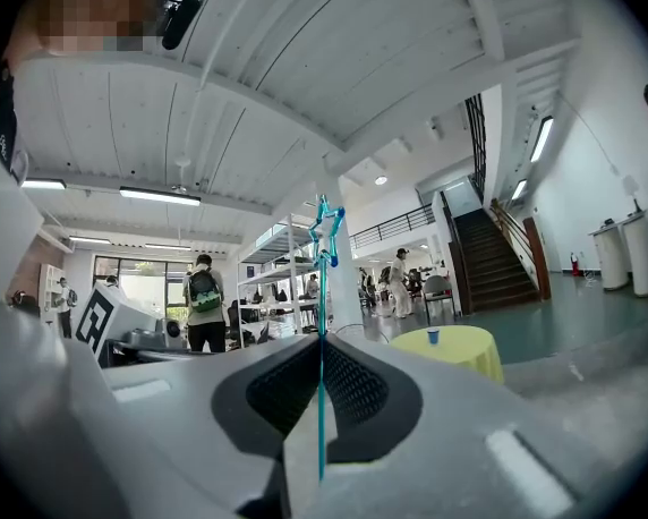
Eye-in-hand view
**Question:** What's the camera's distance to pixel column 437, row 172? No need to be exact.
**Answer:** 5.8 m, roughly.

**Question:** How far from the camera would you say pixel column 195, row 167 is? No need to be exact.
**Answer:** 1.8 m or so.

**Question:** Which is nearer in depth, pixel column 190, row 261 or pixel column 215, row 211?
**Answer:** Pixel column 215, row 211 is closer.

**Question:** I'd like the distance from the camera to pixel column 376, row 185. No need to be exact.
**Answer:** Pixel column 376, row 185 sits about 7.6 m away.

